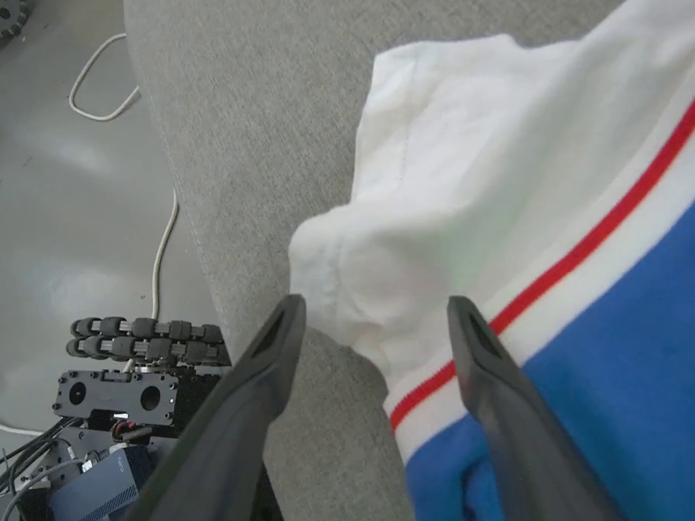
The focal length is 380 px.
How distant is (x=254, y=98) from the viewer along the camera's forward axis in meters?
0.221

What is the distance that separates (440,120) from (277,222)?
0.092 metres

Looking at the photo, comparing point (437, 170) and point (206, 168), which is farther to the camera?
point (206, 168)

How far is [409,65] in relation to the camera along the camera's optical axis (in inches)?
5.57

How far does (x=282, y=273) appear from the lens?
178 millimetres

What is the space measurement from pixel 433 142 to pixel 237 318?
12.1 cm

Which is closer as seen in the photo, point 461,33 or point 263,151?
point 461,33

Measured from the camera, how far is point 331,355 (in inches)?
5.92

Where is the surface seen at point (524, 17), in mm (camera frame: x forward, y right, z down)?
(141, 67, -92)

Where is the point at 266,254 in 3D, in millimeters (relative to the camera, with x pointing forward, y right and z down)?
(187, -38, -3)

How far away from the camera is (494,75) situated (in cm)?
12.8

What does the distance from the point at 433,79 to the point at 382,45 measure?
5.3 centimetres

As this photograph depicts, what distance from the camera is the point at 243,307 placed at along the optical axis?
0.186 metres

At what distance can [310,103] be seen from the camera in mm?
195

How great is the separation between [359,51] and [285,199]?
0.257ft

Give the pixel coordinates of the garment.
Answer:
[691, 328]

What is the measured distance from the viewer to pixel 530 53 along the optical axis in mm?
125

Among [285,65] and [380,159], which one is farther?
[285,65]
